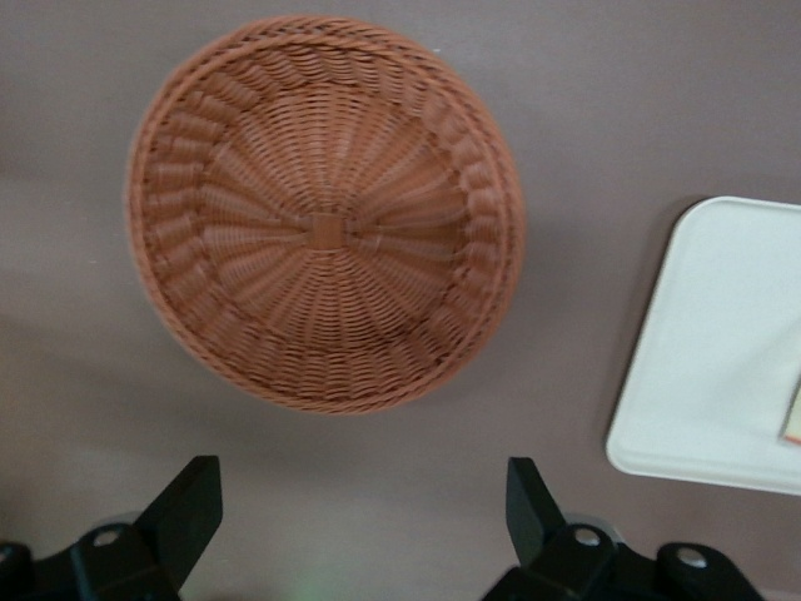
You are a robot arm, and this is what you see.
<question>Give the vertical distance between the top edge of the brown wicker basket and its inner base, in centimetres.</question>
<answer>5</answer>
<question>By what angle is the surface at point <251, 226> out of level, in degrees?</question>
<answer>1</answer>
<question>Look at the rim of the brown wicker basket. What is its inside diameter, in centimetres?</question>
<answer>27</answer>
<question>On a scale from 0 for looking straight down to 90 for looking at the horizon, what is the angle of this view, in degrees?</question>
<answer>20</answer>
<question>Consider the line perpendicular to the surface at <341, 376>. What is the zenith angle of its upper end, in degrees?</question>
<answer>56</answer>
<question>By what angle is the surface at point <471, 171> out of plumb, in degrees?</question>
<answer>28</answer>
